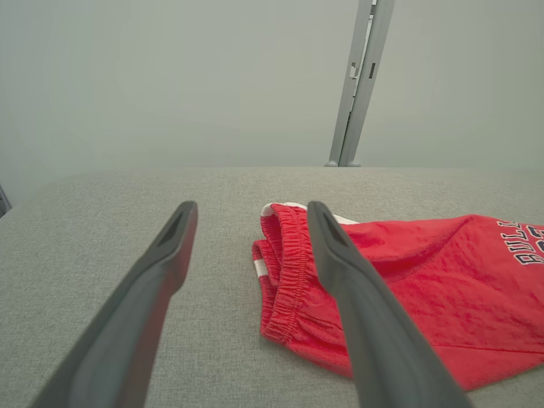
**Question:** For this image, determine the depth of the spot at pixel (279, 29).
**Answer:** 0.602 metres

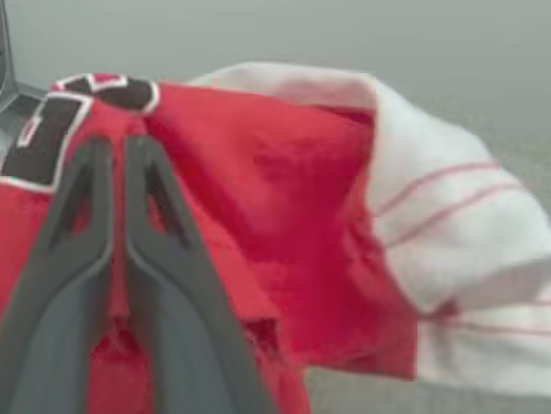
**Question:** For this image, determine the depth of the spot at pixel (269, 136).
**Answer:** 0.122 metres

